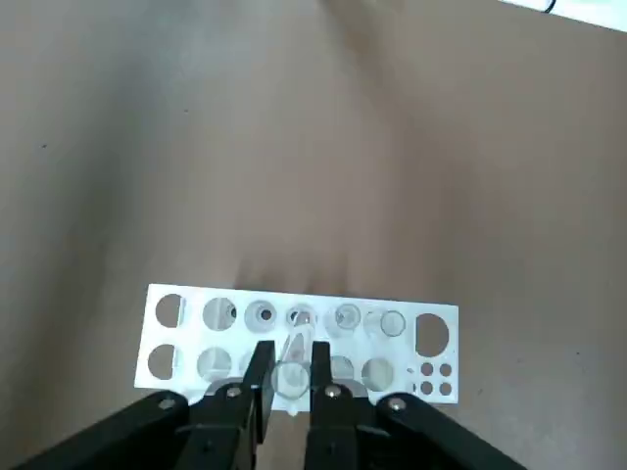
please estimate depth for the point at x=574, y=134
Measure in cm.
41.8 centimetres
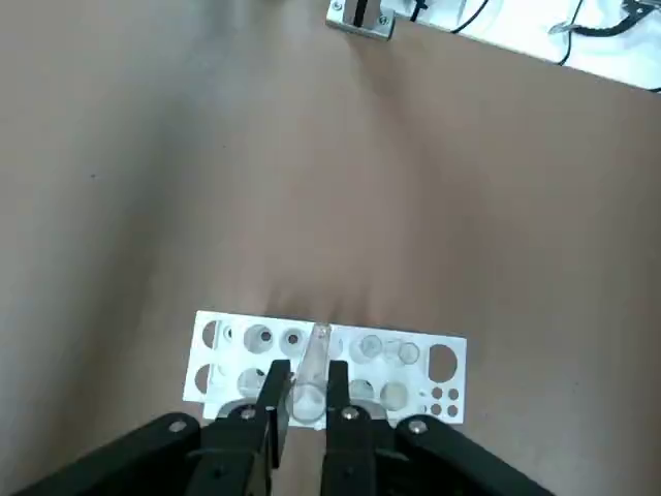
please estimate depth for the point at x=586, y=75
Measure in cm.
50.9 centimetres
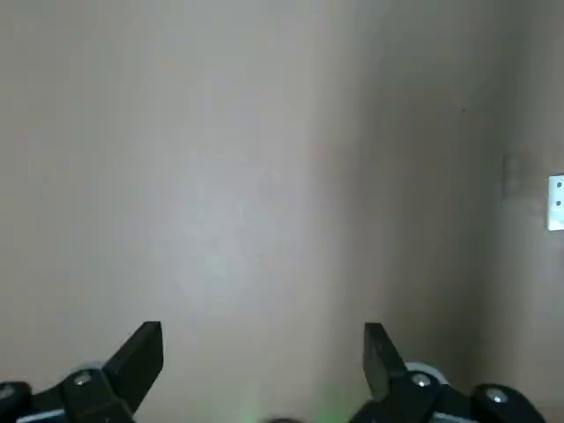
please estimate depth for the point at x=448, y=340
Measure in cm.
66.2 centimetres
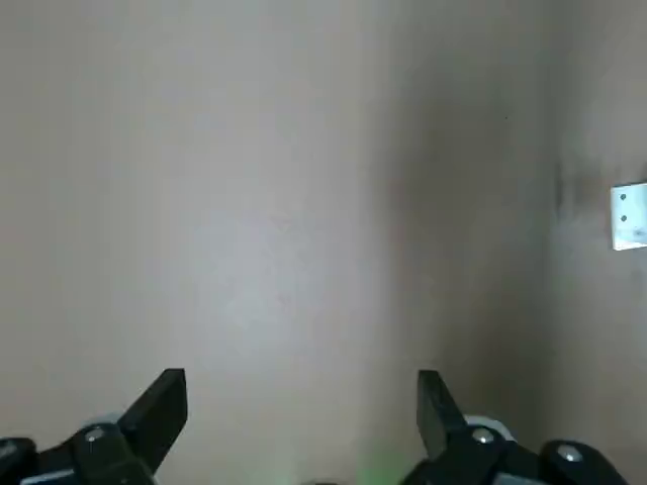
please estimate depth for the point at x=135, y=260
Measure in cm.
62.7 centimetres
